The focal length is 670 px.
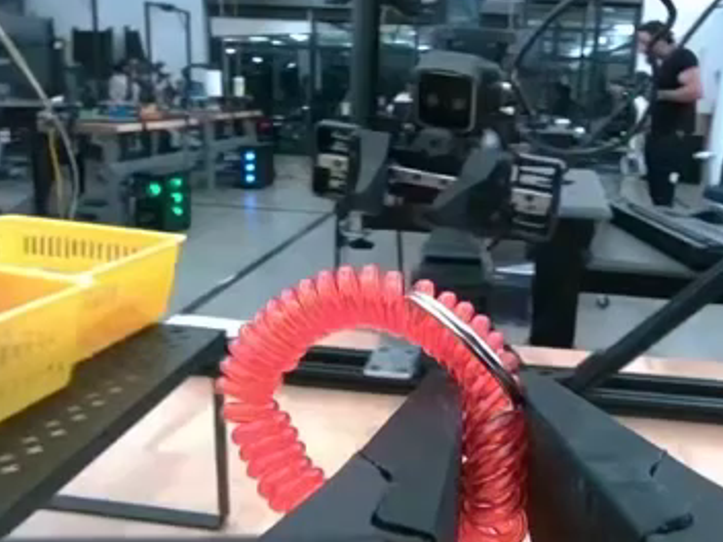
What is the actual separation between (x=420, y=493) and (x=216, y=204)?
5.802 m

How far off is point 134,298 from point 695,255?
89.4 centimetres

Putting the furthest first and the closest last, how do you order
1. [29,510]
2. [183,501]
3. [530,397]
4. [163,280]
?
[183,501]
[163,280]
[29,510]
[530,397]

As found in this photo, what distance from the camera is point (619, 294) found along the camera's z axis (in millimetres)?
1065

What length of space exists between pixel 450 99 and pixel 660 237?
2.626 feet

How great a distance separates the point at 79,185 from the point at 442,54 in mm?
4652

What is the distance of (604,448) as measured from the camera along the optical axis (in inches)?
2.88

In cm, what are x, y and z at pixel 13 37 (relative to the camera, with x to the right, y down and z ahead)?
(-219.4, -148.0, 444.0)

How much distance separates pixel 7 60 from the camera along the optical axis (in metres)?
4.397

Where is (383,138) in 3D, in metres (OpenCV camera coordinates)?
(0.016, -0.092, 0.464)

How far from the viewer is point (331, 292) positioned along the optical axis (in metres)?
0.109

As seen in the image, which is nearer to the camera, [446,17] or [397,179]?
[397,179]

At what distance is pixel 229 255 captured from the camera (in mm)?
4422

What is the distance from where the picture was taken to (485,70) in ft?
1.490

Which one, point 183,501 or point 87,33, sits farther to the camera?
point 87,33

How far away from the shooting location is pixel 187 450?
1.972 ft

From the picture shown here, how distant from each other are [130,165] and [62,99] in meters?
0.583

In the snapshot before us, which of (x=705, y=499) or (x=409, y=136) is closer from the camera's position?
(x=705, y=499)

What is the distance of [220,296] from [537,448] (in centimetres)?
361.0

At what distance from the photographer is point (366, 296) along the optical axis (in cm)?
10.6

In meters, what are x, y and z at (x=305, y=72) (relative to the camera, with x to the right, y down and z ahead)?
(-0.446, -1.616, 5.509)

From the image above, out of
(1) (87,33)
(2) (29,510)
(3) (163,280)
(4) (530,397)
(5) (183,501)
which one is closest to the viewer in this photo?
(4) (530,397)

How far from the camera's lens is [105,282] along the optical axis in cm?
39.7
